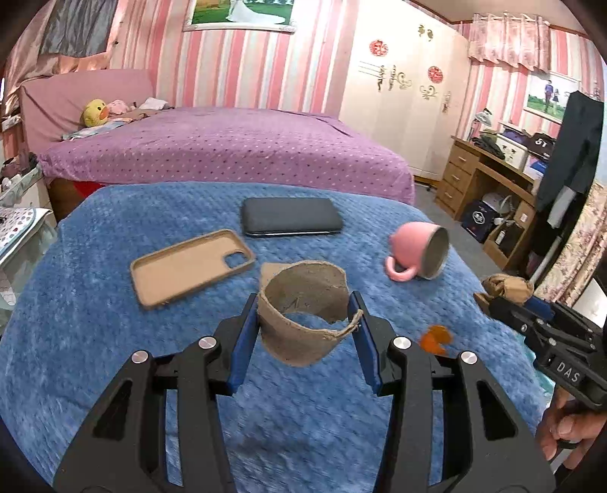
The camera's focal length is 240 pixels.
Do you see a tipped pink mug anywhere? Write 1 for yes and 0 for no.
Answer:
1
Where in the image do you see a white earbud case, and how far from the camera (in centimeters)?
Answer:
No white earbud case in view, so I can't say.
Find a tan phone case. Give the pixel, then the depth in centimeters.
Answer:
x=190, y=269, 25 cm
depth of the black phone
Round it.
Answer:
~34 cm
